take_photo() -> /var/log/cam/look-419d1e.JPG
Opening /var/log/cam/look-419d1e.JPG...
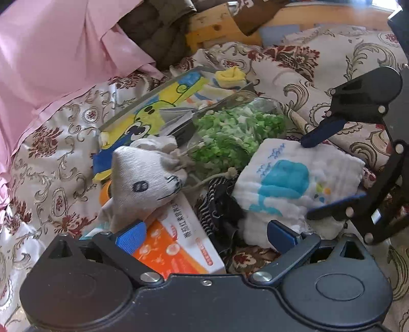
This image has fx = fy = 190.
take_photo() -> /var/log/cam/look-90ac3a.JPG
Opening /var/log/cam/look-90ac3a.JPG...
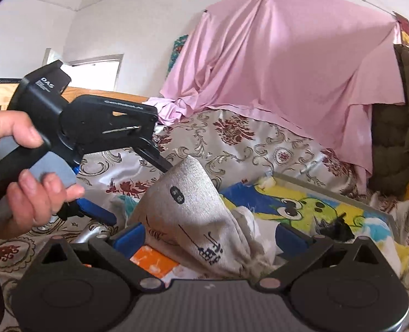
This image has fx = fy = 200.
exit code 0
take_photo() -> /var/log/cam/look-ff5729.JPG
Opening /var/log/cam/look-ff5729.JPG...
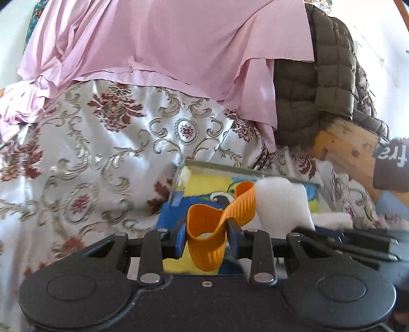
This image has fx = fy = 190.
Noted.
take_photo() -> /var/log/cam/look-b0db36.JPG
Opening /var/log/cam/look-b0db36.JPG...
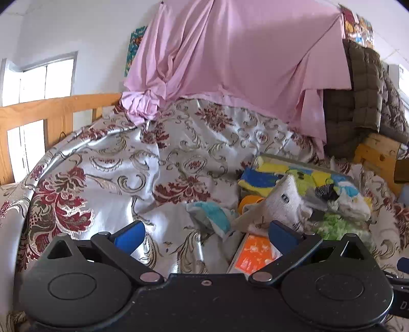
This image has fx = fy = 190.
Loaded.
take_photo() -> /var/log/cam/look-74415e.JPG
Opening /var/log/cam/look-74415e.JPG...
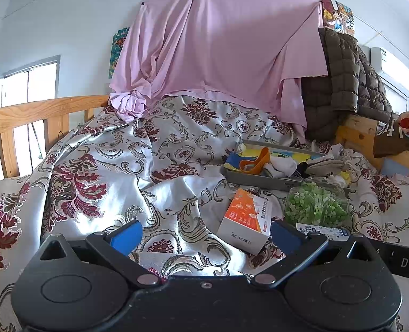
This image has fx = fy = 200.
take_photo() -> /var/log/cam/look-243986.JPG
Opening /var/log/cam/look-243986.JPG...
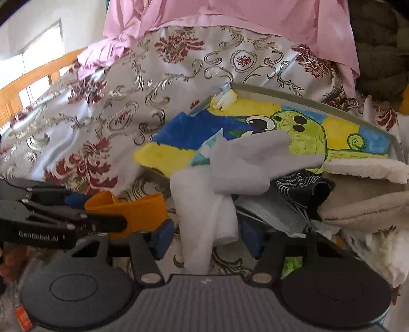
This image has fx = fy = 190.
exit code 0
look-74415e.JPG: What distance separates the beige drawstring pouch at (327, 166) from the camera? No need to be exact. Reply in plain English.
45 centimeters.
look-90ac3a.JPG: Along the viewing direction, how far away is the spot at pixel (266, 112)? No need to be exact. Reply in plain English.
78 centimeters from the camera.
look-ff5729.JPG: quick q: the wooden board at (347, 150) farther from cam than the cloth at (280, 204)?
yes
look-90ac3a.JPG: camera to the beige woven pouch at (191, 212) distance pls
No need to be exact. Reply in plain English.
Close to 16 centimeters.
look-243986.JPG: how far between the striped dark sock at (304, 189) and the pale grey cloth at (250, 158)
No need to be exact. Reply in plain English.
~7 centimeters
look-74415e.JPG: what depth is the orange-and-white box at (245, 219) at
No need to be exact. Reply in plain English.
I'd say 31 centimeters.
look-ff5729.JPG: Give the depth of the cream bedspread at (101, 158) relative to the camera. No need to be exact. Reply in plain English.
The camera is 35 centimeters from the cream bedspread at (101, 158).
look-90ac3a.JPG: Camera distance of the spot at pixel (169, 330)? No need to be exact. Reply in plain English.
Depth: 4 centimeters.
